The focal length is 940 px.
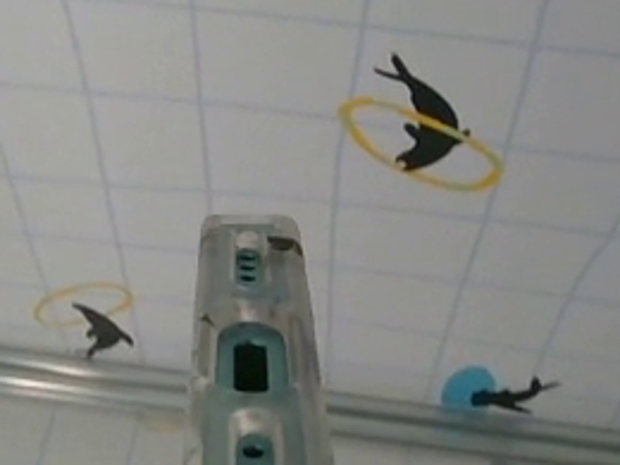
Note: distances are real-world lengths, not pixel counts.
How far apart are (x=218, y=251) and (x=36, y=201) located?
592 mm

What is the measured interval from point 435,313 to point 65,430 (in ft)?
1.151

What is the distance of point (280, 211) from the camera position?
635 millimetres

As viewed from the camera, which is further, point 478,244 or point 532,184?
point 478,244

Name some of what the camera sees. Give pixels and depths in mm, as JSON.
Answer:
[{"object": "teal phone case", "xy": [251, 454], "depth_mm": 78}]

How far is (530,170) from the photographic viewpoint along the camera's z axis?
57.4 centimetres

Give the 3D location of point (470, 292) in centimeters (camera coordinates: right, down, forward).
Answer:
(11.5, 4.3, 68.0)

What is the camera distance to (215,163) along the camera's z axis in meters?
0.606

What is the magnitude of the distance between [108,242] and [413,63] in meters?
0.284

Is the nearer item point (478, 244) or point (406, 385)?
point (478, 244)

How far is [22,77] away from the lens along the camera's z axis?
1.855ft

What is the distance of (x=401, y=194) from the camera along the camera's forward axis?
60.7 cm

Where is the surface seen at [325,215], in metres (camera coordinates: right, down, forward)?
(0.009, -0.011, 0.632)

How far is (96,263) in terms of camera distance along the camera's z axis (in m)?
0.710

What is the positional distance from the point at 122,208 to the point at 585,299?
1.086 feet

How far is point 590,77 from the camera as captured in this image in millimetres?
513

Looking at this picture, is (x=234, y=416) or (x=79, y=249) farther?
(x=79, y=249)

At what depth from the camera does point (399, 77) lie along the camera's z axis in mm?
530
